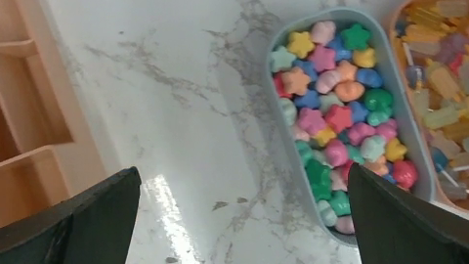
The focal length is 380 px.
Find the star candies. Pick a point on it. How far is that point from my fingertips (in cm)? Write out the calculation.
Where the fingertips would meet: at (241, 174), depth ≈ 14.9 cm
Star candies: at (343, 116), depth ≈ 31.4 cm
Ahead = object depth - fingertip depth = 31.4 - 14.9 = 16.5 cm
Right of the fingertips ≈ 8.1 cm
Down from the fingertips ≈ -2.7 cm
Total distance = sqrt(ahead^2 + right^2 + down^2) = sqrt(16.5^2 + 8.1^2 + (-2.7)^2) = 18.6 cm
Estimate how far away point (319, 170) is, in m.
0.312
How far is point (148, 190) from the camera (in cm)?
32.8
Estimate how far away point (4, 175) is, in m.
0.281
